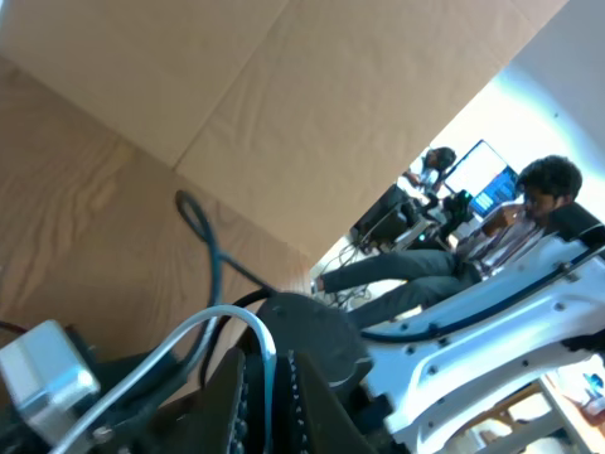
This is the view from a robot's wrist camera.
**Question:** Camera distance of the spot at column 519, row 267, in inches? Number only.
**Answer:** 12.0

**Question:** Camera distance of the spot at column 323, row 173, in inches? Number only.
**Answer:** 35.3

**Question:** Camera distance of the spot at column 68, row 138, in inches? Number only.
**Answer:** 27.8

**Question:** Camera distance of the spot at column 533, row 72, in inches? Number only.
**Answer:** 136.7

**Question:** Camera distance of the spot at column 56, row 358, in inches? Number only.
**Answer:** 5.7

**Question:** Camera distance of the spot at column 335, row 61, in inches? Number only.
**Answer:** 30.8

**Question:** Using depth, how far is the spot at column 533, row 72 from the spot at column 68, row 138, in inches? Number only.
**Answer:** 148.1

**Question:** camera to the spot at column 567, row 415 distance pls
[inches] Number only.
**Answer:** 52.6

